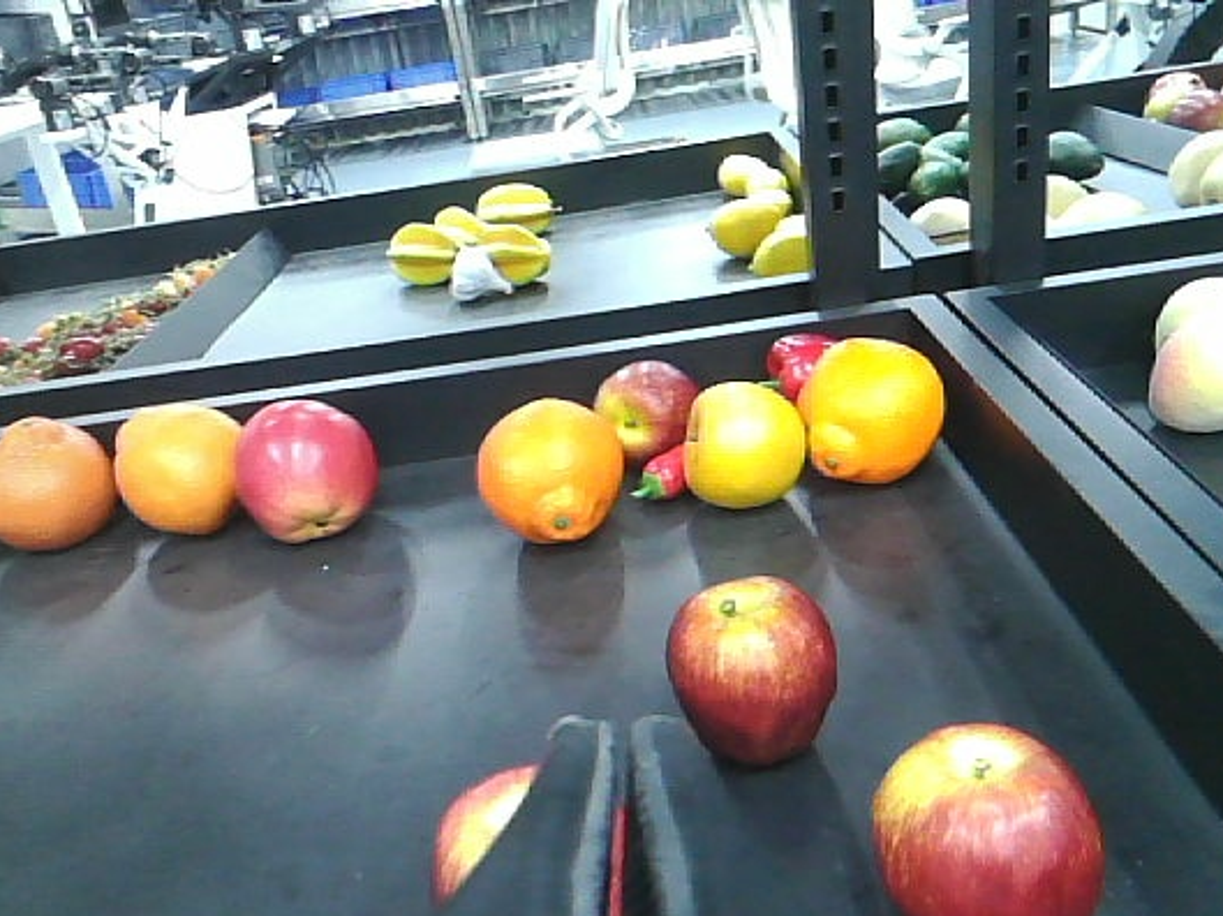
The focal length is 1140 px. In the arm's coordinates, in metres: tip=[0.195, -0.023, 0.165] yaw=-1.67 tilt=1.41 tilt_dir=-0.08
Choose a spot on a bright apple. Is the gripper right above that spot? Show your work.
Bright apple: pixel (986, 831)
Going straight down, the gripper lands: below the image
Offset right in the image ~ 0.100 m
Offset up in the image ~ 0.177 m
Image right, in the arm's axes = (cos(yaw), sin(yaw)) = (cos(-1.67), sin(-1.67)) = (-0.099, -0.995)
Image up, in the arm's axes = (-sin(yaw), cos(yaw)) = (0.995, -0.099)
Move = offset right * image right + offset up * image up = 0.100 * (-0.099, -0.995) + 0.177 * (0.995, -0.099) = (0.166, -0.117) m
Goal = tip + move = (0.195, -0.023) + (0.166, -0.117) = (0.361, -0.140) m
Distance to move = sqrt(0.166**2 + (-0.117)**2) = 0.203 m
Lined up (within 0.02 m)? 0.203 >= 0.02, so no
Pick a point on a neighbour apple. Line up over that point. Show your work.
Neighbour apple: pixel (750, 641)
Going straight down, the gripper lands: below the image
Offset right in the image ~ 0.038 m
Offset up in the image ~ 0.304 m
Image right, in the arm's axes = (cos(yaw), sin(yaw)) = (cos(-1.67), sin(-1.67)) = (-0.099, -0.995)
Image up, in the arm's axes = (-sin(yaw), cos(yaw)) = (0.995, -0.099)
Move = offset right * image right + offset up * image up = 0.038 * (-0.099, -0.995) + 0.304 * (0.995, -0.099) = (0.299, -0.068) m
Goal = tip + move = (0.195, -0.023) + (0.299, -0.068) = (0.494, -0.091) m
Distance to move = sqrt(0.299**2 + (-0.068)**2) = 0.307 m
Lined up to begin with (within 0.02 m)? 0.307 >= 0.02, so no
